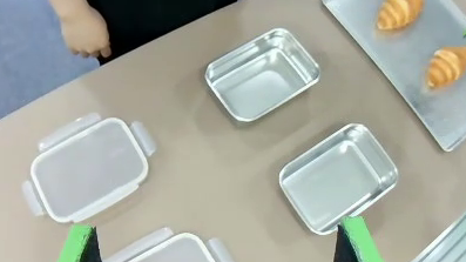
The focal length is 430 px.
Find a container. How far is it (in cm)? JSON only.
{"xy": [271, 69], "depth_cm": 79.2}
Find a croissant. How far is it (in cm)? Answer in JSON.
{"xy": [399, 11], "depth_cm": 81.6}
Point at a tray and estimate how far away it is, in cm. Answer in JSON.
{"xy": [451, 113], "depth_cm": 77.2}
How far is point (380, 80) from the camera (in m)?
0.795
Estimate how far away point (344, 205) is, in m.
0.686
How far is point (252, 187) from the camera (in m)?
0.696
